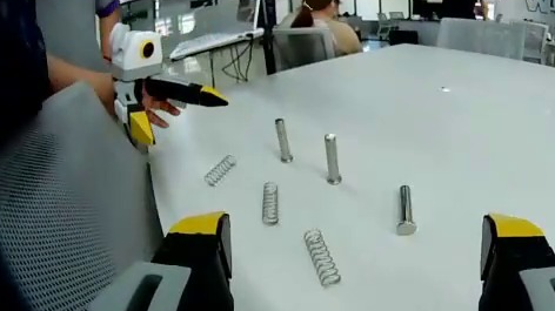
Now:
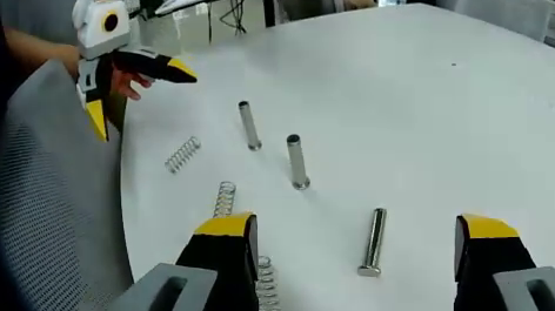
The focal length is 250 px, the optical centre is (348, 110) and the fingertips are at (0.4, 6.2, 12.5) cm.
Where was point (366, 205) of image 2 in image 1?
[392, 186]
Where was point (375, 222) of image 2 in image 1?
[403, 194]
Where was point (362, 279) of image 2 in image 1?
[400, 238]
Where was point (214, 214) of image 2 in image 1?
[263, 210]
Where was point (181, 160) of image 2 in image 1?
[219, 176]
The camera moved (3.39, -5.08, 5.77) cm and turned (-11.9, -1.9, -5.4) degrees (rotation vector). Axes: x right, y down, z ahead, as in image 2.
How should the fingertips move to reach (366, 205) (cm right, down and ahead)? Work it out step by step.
Same point in image 1: (392, 186)
Lens distortion: small
Without the rotation = (392, 186) rotated by (11.9, 1.9, 5.4) degrees = (394, 136)
Shift in y = 136 − 205 = -69 px
Pixels from centre = 136 − 110 = 26 px
Depth = (focal length × move down − pixels from centre × move ahead) / shift = (250 × (-5.08) − 26 × 5.77) / (-69) = (-1270 − 150.02) / (-69) = -1420.02 / (-69) = 20.6 cm
Right of the camera ≈ 1.6 cm
Down from the camera ≈ 8.4 cm
From the fingertips = (right, down, depth) − fingertips = (1.6, 8.4, 20.6) − (0.4, 6.2, 12.5) = (1.2, 2.2, 8.1) cm
Between the fingers? no
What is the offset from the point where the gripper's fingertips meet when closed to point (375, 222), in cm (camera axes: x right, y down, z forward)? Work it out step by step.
Same point in image 1: (403, 194)
Lens distortion: small
Without the rotation = (403, 194) rotated by (11.9, 1.9, 5.4) degrees = (403, 145)
Shift in y = 145 − 222 = -77 px
Pixels from centre = 145 − 110 = 35 px
Depth = (focal length × move down − pixels from centre × move ahead) / shift = (250 × (-5.08) − 35 × 5.77) / (-77) = (-1270 − 201.95) / (-77) = -1471.95 / (-77) = 19.1 cm
Right of the camera ≈ 2.3 cm
Down from the camera ≈ 9.3 cm
From the fingertips = (right, down, depth) − fingertips = (2.3, 9.3, 19.1) − (0.4, 6.2, 12.5) = (1.9, 3.1, 6.6) cm
Between the fingers? no
